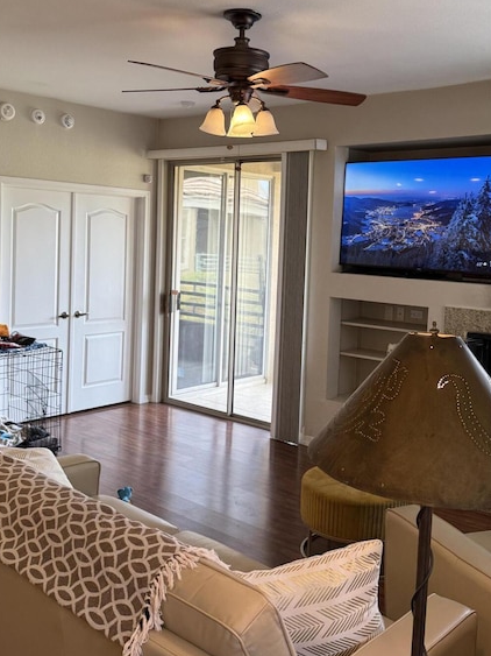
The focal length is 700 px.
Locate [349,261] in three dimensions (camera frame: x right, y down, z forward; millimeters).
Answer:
(821, -524, 5453)

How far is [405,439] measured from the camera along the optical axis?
1198mm

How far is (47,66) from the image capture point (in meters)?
4.65

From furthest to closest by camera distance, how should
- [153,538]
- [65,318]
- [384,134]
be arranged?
[65,318], [384,134], [153,538]

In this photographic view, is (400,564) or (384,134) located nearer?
(400,564)

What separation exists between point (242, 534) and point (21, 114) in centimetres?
378

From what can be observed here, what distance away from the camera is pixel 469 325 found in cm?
463

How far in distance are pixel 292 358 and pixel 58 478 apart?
129 inches

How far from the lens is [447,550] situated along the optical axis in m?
2.45

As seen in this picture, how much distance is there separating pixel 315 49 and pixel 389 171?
149cm

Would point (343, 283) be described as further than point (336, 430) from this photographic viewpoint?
Yes

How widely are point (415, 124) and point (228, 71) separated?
2081 millimetres

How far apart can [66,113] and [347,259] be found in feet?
8.88

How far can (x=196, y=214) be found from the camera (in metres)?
6.53

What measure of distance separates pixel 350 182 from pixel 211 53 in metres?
1.75

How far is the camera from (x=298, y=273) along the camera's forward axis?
5.64m

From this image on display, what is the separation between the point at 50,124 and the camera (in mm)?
5849

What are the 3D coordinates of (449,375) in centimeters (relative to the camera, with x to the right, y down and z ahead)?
(36, 8, 123)

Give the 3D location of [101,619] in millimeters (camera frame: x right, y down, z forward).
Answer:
(-343, 696, 1769)

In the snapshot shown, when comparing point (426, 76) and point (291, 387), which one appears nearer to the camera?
point (426, 76)

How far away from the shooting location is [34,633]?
2.00 meters

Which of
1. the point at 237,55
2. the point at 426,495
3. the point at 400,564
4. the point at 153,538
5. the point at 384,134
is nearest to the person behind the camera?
the point at 426,495

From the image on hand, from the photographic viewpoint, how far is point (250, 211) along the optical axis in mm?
6171
